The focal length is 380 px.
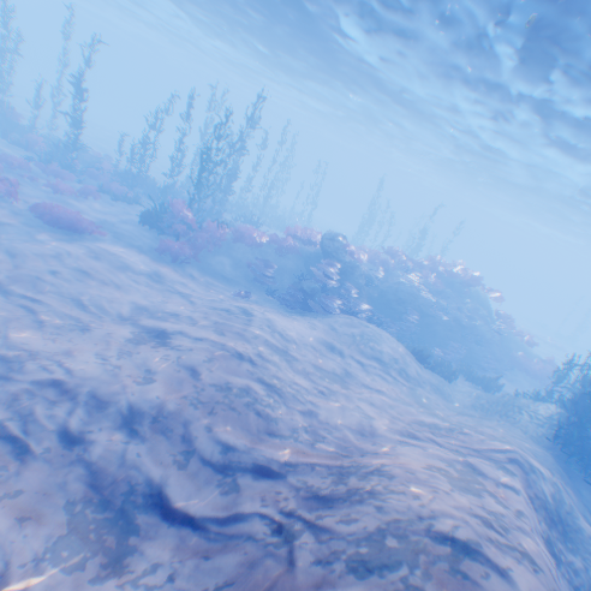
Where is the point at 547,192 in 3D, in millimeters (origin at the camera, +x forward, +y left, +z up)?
(33981, -22366, 9044)

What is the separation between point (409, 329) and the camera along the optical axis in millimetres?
20607

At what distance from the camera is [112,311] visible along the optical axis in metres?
11.3

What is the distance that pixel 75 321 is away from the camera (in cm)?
1011

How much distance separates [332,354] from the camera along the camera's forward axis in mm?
13274

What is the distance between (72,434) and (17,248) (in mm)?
8951

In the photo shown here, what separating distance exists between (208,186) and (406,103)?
16052 mm

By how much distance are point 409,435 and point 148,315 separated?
8142 millimetres

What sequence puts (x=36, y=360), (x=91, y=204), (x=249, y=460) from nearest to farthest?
(x=249, y=460) → (x=36, y=360) → (x=91, y=204)

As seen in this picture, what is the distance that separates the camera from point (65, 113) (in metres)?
23.4

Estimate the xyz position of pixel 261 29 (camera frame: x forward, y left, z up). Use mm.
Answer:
(26926, 2304, 18054)

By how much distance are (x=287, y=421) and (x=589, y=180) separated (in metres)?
27.2

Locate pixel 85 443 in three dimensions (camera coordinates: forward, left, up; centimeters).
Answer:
(626, 341, -243)

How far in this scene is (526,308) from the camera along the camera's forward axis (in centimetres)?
7081

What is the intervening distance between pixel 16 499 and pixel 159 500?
72.9 inches

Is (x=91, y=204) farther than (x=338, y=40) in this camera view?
No

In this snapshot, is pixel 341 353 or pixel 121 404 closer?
pixel 121 404

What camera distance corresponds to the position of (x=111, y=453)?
623 cm

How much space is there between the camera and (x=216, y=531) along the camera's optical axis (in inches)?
211

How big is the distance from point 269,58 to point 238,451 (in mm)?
36223

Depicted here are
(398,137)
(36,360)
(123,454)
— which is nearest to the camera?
(123,454)

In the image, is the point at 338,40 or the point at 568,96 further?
the point at 338,40

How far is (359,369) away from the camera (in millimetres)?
13002
